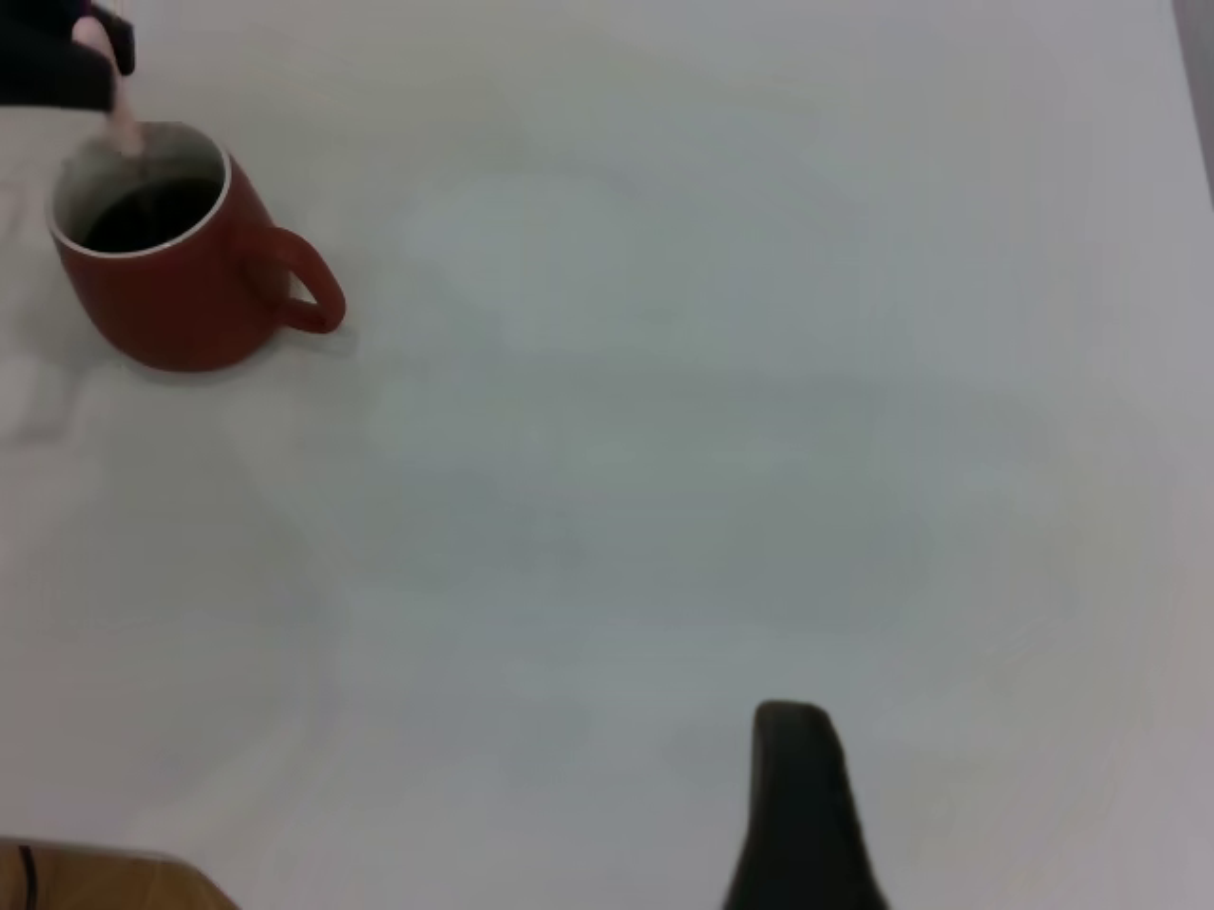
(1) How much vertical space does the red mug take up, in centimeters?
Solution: Its top is 9 centimetres up.
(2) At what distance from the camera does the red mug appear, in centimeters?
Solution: About 52 centimetres from the camera.
